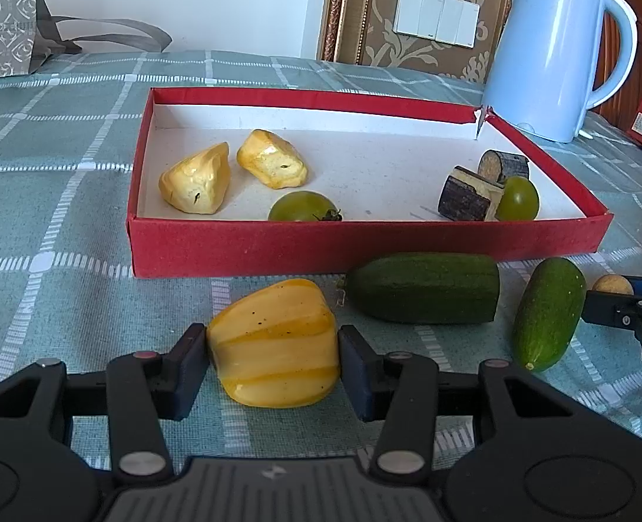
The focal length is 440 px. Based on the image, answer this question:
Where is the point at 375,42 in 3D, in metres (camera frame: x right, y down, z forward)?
(0.105, -0.384, 0.710)

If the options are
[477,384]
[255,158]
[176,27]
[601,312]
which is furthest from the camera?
[176,27]

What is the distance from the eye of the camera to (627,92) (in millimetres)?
831

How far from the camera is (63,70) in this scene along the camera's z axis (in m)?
0.431

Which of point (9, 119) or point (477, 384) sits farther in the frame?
point (9, 119)

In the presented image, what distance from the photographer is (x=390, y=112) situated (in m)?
0.380

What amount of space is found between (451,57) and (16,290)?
82.5 cm

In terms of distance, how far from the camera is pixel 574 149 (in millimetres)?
523

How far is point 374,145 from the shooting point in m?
0.359

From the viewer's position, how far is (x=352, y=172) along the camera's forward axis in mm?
314

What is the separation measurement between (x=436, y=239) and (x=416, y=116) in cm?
21.1

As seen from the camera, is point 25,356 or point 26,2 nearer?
point 25,356

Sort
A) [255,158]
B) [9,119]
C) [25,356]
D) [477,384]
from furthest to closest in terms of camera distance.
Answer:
1. [9,119]
2. [255,158]
3. [25,356]
4. [477,384]

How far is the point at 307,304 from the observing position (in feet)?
0.505

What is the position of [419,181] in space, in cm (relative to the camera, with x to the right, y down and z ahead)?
(7.5, -5.9, 32.4)

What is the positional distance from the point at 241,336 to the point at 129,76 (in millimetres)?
406

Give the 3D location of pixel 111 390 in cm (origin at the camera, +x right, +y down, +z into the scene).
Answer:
(-4.2, 2.7, 7.9)

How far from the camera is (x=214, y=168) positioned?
0.748 feet

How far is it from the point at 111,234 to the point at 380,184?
184mm

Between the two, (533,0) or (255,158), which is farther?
(533,0)

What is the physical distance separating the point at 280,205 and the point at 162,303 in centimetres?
7.2

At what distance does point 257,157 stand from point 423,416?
0.214 m

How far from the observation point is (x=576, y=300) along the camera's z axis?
0.631 feet
